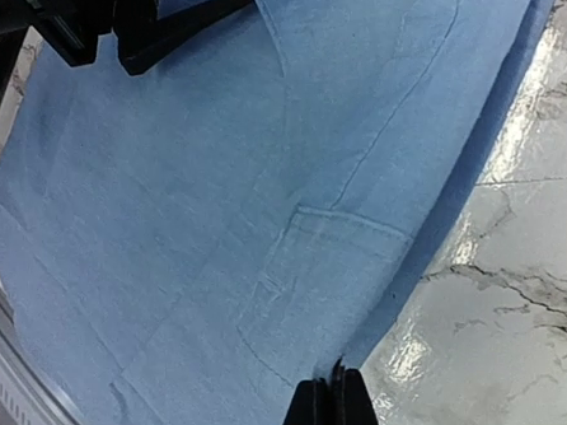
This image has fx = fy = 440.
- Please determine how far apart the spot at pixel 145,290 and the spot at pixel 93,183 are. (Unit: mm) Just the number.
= 84
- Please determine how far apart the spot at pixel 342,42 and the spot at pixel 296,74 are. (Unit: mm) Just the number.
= 27
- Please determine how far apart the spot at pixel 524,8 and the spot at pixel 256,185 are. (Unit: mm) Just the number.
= 153
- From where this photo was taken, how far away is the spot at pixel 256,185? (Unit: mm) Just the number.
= 215
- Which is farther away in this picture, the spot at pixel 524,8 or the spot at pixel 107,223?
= spot at pixel 107,223
